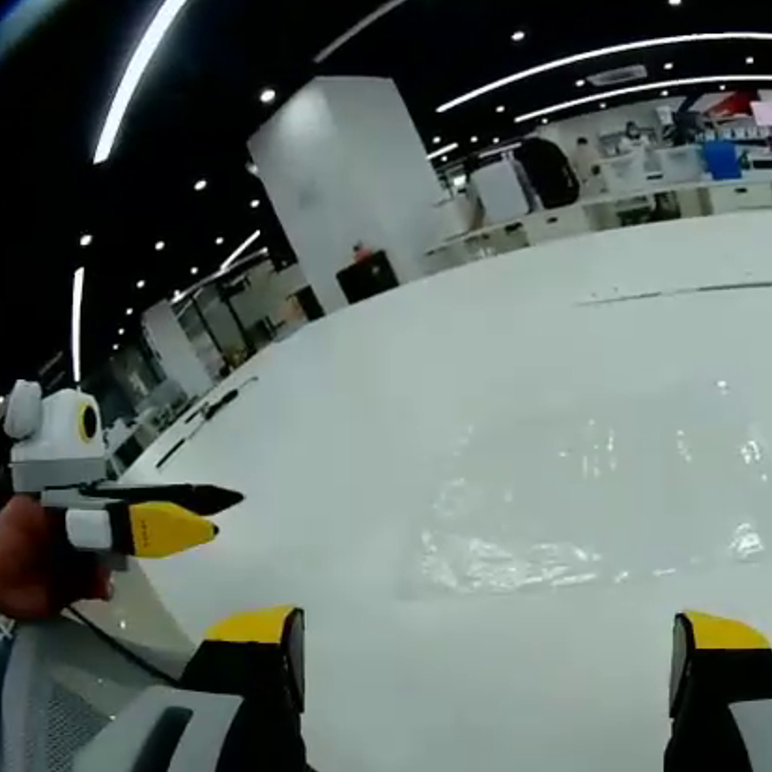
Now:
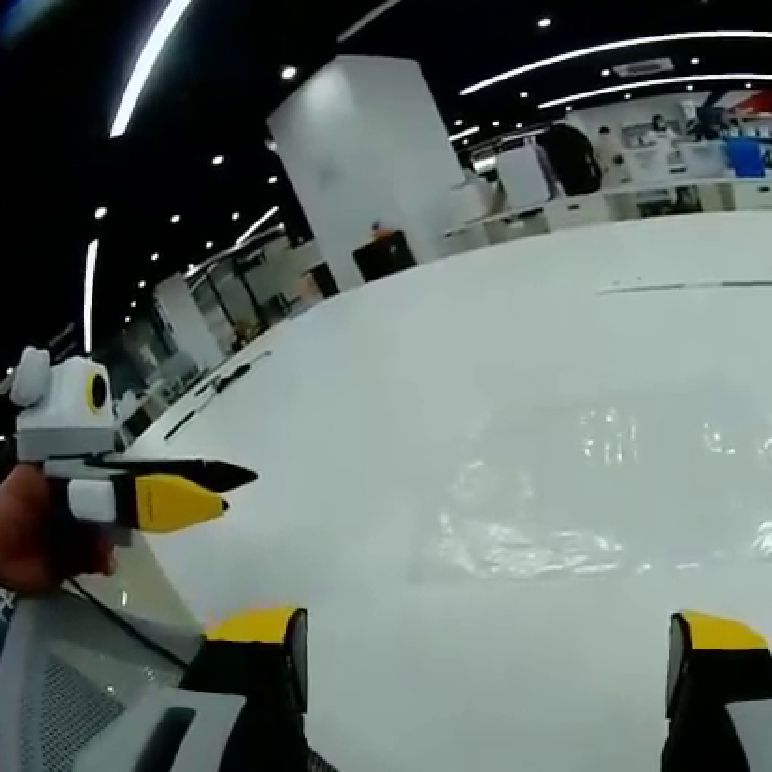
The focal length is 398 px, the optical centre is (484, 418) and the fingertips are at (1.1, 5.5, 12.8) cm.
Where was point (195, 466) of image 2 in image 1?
[184, 490]
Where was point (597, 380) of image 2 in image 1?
[576, 390]
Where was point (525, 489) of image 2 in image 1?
[507, 503]
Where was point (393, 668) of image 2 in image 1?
[385, 680]
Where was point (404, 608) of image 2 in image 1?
[392, 623]
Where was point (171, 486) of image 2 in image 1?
[164, 513]
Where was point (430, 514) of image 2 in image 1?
[414, 533]
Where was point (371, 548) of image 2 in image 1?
[359, 566]
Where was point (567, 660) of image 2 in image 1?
[552, 668]
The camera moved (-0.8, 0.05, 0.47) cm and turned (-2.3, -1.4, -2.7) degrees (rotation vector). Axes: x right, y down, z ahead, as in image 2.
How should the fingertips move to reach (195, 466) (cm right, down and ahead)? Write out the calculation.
Match in image 1: (184, 490)
Lens distortion: too large to triangulate
Estimated depth ≈ 21.7 cm
Right of the camera ≈ -19.7 cm
Down from the camera ≈ 3.2 cm
From the fingertips = (right, down, depth) - fingertips = (-19.7, 3.2, 21.7) - (1.1, 5.5, 12.8) = (-20.8, -2.3, 8.9) cm
Between the fingers? no
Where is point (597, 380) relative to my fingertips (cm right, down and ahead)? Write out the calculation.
Match in image 1: (576, 390)
Lens distortion: small
With the camera's turn undone = (576, 390) rotated by (2.3, 1.4, 2.7) degrees = (588, 378)
Parallax in x = 588 - 597 = -9 px, too small to triangulate
Estimated depth ≈ 34.4 cm
Right of the camera ≈ 10.1 cm
Down from the camera ≈ -3.5 cm
From the fingertips = (right, down, depth) - fingertips = (10.1, -3.5, 34.4) - (1.1, 5.5, 12.8) = (9.0, -9.0, 21.6) cm
Between the fingers? no
